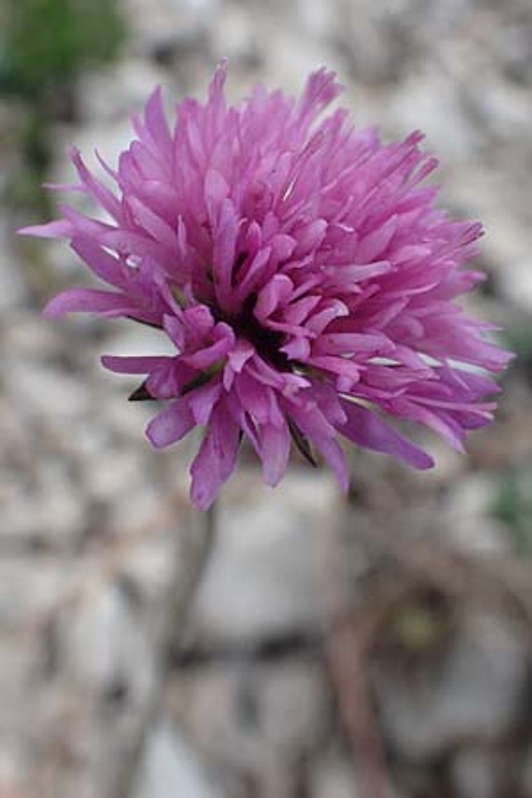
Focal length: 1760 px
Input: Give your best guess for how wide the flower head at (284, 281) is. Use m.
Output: 0.04 m
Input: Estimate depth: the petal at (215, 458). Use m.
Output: 0.13 m
